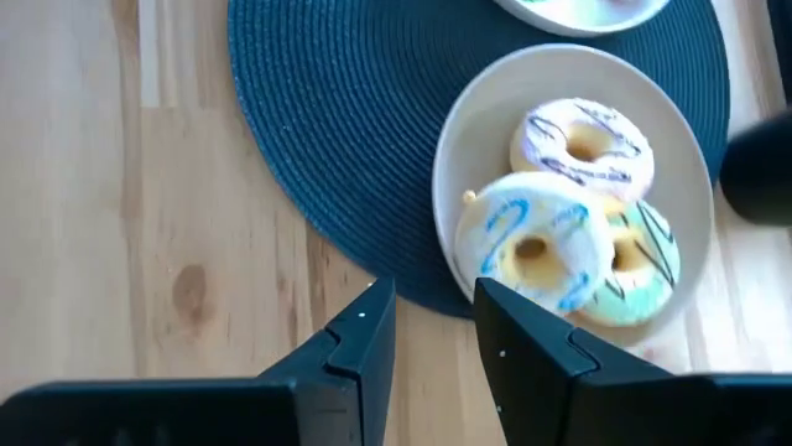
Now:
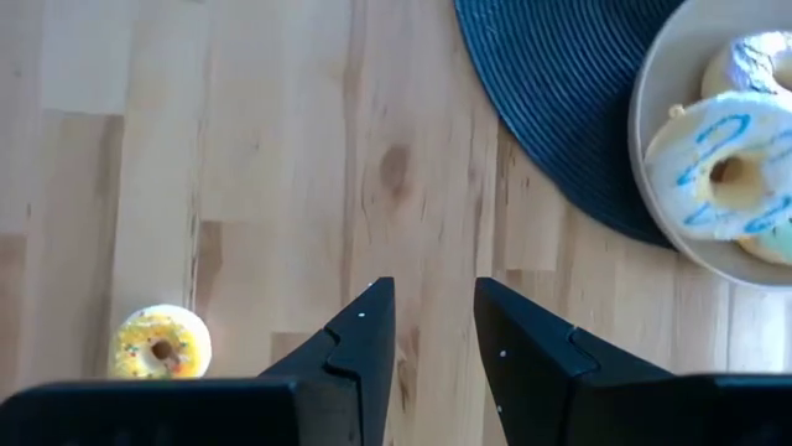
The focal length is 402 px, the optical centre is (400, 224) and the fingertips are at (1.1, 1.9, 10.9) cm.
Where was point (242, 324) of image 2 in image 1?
out of view
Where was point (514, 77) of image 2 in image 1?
[315, 172]
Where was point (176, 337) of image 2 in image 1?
out of view
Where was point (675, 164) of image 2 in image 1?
[474, 253]
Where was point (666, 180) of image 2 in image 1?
[471, 270]
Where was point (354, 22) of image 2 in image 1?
[129, 142]
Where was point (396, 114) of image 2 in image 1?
[187, 232]
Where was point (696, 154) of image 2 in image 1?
[489, 242]
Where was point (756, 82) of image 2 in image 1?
[546, 156]
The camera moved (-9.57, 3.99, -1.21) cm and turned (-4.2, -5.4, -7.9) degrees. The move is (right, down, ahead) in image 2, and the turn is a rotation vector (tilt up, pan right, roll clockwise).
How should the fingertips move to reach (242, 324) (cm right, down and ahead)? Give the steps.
Match in image 1: out of view, so can't triangulate
Estimated depth ≈ 23.5 cm
Right of the camera = (x − centre x) × depth / focal length = (242 − 400) × 23.5 / 402 = -9.2 cm
Down from the camera = (y − centre y) × depth / focal length = (324 − 224) × 23.5 / 402 = 5.8 cm
From the fingertips = (right, down, depth) − fingertips = (-9.2, 5.8, 23.5) − (1.1, 1.9, 10.9) = (-10.3, 3.9, 12.6) cm
Would closing now pinch that exact spot? no
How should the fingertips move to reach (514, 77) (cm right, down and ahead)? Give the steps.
Match in image 1: (315, 172)
Lens distortion: small
With the camera's turn undone = (315, 172) rotated by (4.2, 5.4, 7.9) degrees = (363, 134)
Disparity in x = 363 − 514 = -151 px
Pixels from centre = 363 − 400 = -37 px
Depth = (focal length × move right − pixels from centre × move ahead) / disparity = (402 × (-9.57) − (-37) × (-1.21)) / (-151) = (-3847.14 − 44.77) / (-151) = -3891.91 / (-151) = 25.8 cm
Right of the camera = (x − centre x) × depth / focal length = (514 − 400) × 25.8 / 402 = 7.3 cm
Down from the camera = (y − centre y) × depth / focal length = (77 − 224) × 25.8 / 402 = -9.4 cm
From the fingertips = (right, down, depth) − fingertips = (7.3, -9.4, 25.8) − (1.1, 1.9, 10.9) = (6.2, -11.3, 14.9) cm
Would closing now pinch that exact spot? no
